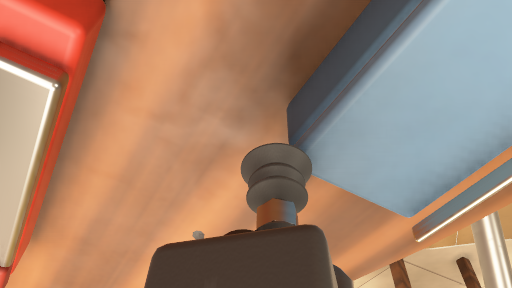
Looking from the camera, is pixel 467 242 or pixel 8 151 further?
pixel 467 242

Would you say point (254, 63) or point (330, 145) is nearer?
point (330, 145)

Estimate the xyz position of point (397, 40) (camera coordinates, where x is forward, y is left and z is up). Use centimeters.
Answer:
(10.6, -3.9, 2.8)

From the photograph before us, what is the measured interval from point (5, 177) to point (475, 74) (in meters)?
0.162

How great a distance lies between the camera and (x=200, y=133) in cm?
17.4

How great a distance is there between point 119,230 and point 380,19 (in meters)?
0.181

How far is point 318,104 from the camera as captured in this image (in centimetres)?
13.3

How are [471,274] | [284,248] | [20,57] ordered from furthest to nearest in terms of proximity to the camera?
[471,274], [20,57], [284,248]

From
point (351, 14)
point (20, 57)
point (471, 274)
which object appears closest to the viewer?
point (20, 57)

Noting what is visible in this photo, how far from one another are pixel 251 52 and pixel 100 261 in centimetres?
17.7

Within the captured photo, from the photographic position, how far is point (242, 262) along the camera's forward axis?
63 mm

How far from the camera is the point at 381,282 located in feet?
5.500

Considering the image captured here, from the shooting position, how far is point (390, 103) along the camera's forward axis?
0.118 m

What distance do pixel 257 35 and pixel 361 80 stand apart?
4.7cm

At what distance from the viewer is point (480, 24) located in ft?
0.330

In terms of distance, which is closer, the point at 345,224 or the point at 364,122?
the point at 364,122

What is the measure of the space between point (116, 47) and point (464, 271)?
1682 millimetres

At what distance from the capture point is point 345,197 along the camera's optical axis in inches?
7.90

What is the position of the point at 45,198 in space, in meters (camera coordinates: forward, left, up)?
(0.207, 0.112, -0.029)

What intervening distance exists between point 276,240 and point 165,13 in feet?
0.337

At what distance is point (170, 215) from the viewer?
21.4cm

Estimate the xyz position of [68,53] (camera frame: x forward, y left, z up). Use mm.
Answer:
(120, 58, 28)

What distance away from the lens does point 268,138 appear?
6.90 inches
